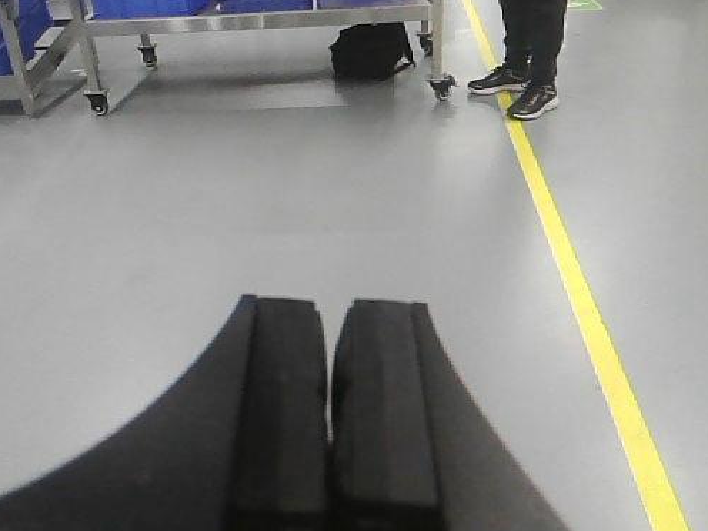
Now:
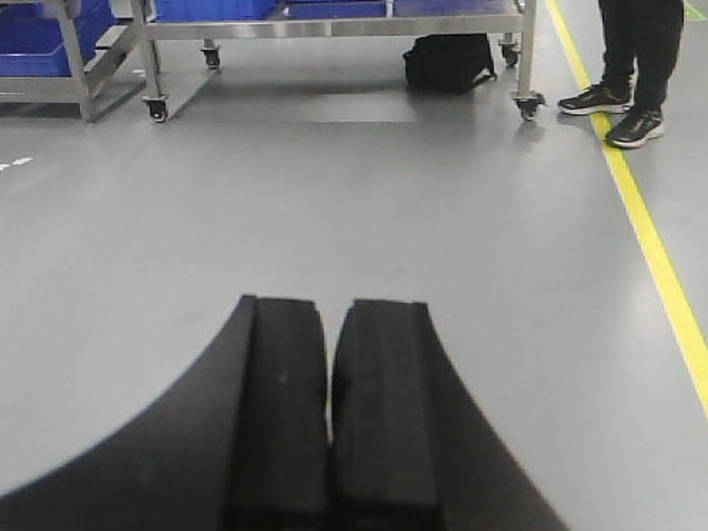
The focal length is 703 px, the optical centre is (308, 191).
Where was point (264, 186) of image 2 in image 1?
[204, 166]
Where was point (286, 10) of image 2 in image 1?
[218, 6]
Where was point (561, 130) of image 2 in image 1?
[471, 107]
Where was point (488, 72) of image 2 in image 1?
[407, 59]
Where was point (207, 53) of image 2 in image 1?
[144, 51]
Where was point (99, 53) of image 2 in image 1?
[38, 53]
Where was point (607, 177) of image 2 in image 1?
[509, 147]
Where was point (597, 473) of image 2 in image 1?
[491, 373]
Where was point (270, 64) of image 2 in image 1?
[205, 60]
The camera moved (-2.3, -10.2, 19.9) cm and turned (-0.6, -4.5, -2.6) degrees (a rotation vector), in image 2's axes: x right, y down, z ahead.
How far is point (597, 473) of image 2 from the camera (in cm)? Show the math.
Match in image 1: (491, 373)
Lens distortion: small
With the camera's turn undone = (491, 373) rotated by (0.6, 4.5, 2.6) degrees = (542, 379)
Shift in y = 379 - 473 = -94 px
Pixels from centre = 379 - 191 = 188 px
Depth = (focal length × move down - pixels from centre × move ahead) / shift = (703 × (-10.2) - 188 × 19.9) / (-94) = (-7170.6 - 3741.2) / (-94) = -10911.8 / (-94) = 116.1 cm
